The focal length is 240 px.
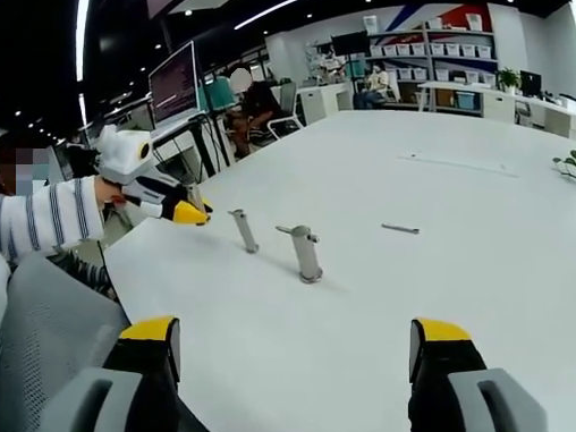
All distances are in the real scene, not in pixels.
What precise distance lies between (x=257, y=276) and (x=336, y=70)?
4.704 m

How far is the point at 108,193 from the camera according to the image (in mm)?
273

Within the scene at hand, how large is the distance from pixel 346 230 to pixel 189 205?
216 millimetres

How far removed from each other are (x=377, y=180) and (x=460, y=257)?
0.230 metres

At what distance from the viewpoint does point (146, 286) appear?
30.4 centimetres

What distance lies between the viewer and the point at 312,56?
4.863 meters

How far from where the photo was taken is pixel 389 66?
4.051m

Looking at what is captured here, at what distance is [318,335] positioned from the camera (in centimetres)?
19.9

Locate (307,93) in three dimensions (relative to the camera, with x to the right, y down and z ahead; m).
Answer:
(0.299, -1.799, 3.212)

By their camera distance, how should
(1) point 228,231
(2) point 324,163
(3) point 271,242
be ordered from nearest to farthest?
(3) point 271,242, (1) point 228,231, (2) point 324,163

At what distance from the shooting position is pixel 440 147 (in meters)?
0.495

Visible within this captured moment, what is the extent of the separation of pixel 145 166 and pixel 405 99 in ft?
17.156

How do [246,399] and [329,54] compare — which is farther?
[329,54]

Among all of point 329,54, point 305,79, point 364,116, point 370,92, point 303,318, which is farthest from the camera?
point 305,79

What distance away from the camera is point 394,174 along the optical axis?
42.8 centimetres

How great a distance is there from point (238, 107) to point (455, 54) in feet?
13.993

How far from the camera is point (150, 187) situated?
32.0cm

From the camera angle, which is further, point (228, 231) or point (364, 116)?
point (364, 116)

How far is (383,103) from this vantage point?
12.205ft

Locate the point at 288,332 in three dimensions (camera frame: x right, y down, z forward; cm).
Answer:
(0.1, 11.0, 20.8)

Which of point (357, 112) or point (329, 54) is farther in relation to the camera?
point (329, 54)

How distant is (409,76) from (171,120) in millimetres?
5008

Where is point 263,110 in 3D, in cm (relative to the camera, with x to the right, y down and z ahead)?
(-23.0, -101.5, 215.4)
